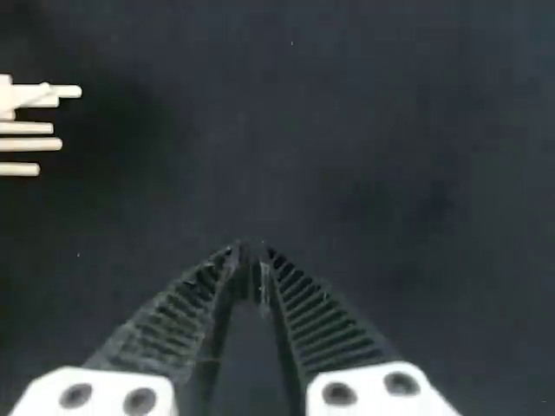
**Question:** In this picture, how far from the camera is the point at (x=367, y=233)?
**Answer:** 9.8 inches

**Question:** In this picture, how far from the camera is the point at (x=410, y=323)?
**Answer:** 9.8 inches

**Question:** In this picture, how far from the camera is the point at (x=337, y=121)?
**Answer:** 9.9 inches

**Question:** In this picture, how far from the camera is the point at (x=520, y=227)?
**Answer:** 10.6 inches

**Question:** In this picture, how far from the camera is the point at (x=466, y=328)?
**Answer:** 10.1 inches

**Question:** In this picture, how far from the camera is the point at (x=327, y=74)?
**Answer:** 10.0 inches

